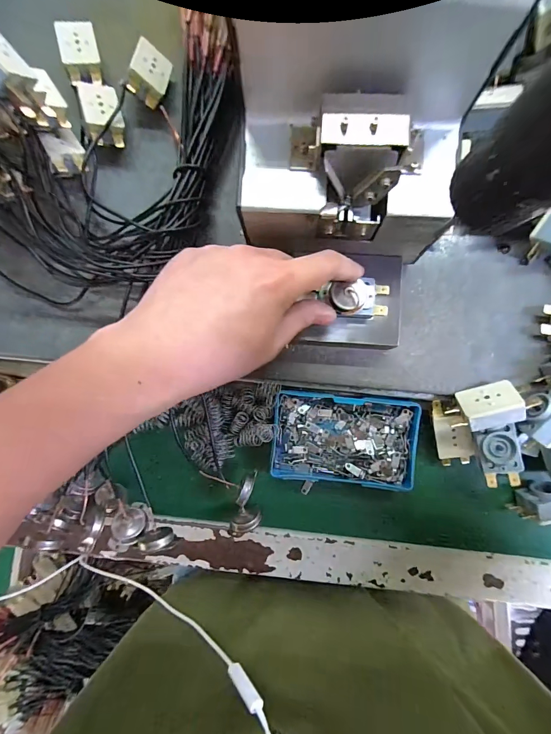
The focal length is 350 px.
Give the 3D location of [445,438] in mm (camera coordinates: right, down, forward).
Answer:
(137, 58, 279)

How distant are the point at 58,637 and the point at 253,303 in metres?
0.759

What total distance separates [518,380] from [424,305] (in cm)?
9.1

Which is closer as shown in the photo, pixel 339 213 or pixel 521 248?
pixel 339 213

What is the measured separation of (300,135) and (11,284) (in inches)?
10.19

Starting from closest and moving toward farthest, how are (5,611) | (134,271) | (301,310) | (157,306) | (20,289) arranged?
(157,306), (301,310), (134,271), (20,289), (5,611)

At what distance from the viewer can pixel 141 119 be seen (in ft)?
0.962

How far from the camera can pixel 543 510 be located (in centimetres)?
26.6

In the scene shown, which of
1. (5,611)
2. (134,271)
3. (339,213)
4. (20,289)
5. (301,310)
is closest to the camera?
(339,213)

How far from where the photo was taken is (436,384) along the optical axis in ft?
0.891

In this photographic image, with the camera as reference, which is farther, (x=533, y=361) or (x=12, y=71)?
(x=533, y=361)

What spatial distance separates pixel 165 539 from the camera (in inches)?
9.79

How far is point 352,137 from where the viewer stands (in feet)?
0.579

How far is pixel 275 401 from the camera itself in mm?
280

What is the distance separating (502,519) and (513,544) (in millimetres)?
21

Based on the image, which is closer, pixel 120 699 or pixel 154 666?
pixel 120 699

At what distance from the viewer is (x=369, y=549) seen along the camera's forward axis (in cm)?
29.6

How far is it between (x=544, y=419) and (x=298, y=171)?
0.238 metres

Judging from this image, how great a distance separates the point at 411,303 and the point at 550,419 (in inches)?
5.03

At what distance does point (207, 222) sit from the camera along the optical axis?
0.929ft

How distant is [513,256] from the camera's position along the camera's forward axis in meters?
0.275

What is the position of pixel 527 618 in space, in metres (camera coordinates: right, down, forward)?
(0.350, 0.349, 0.480)

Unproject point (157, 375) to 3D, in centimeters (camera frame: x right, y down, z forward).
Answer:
(-5.8, 0.4, 16.9)
